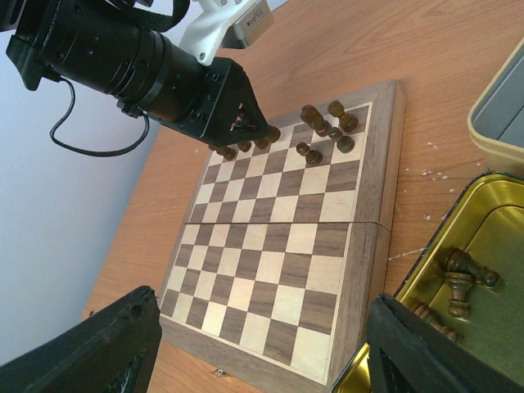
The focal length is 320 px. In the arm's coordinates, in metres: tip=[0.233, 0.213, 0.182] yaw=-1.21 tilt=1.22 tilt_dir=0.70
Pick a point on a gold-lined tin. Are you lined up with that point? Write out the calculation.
Gold-lined tin: pixel (483, 225)
Where the gripper would land if it went straight down: (439, 357)
Offset right in the image ≈ 0.046 m
Offset up in the image ≈ 0.079 m
Image right, in the arm's axes = (cos(yaw), sin(yaw)) = (cos(-1.21), sin(-1.21)) = (0.353, -0.936)
Image up, in the arm's axes = (-sin(yaw), cos(yaw)) = (0.936, 0.353)
Move = offset right × image right + offset up × image up = 0.046 × (0.353, -0.936) + 0.079 × (0.936, 0.353) = (0.090, -0.015) m
New position = tip + move = (0.233, 0.213) + (0.090, -0.015) = (0.323, 0.198) m
Distance to move = √(0.090² + (-0.015)²) = 0.091 m
Lined up (within 0.02 m)? 0.091 ≥ 0.02, so no
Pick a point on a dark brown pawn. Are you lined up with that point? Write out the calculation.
Dark brown pawn: pixel (313, 155)
Where the gripper would land if it went straight down: (439, 357)
Offset right in the image ≈ -0.059 m
Offset up in the image ≈ 0.181 m
Image right, in the arm's axes = (cos(yaw), sin(yaw)) = (cos(-1.21), sin(-1.21)) = (0.353, -0.936)
Image up, in the arm's axes = (-sin(yaw), cos(yaw)) = (0.936, 0.353)
Move = offset right × image right + offset up × image up = -0.059 × (0.353, -0.936) + 0.181 × (0.936, 0.353) = (0.149, 0.119) m
New position = tip + move = (0.233, 0.213) + (0.149, 0.119) = (0.382, 0.332) m
Distance to move = √(0.149² + 0.119²) = 0.191 m
Lined up (within 0.02 m)? 0.191 ≥ 0.02, so no
